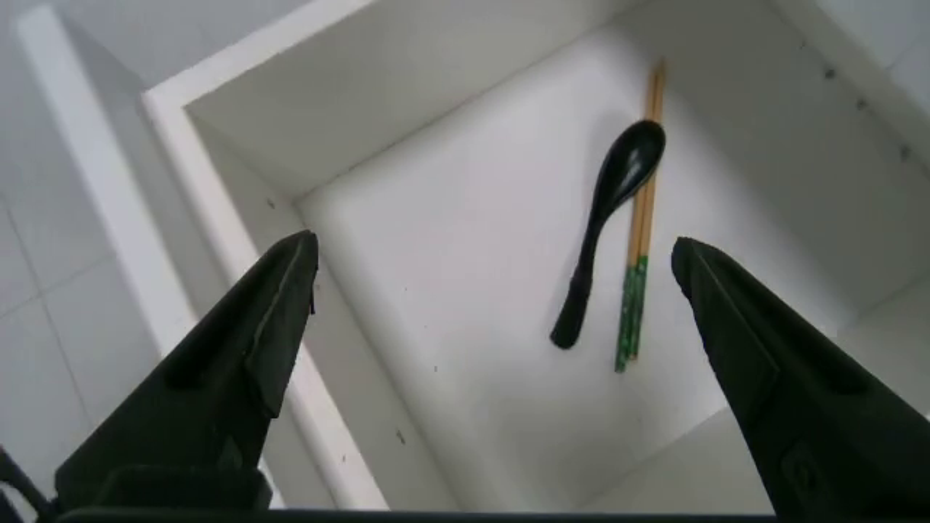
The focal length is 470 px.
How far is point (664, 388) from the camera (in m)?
0.336
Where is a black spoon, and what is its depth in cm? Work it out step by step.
Position in the image: (634, 154)
Opposite edges: (551, 335), (650, 121)
Size in the image = sqrt((650 - 551)^2 + (335 - 121)^2) = 236 px
Real size: about 16.7 cm
Distance = focal length * real size / size in the image = 470 * 16.7 / 236 = 33.3 cm
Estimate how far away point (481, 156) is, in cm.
38.2
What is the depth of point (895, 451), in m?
0.066
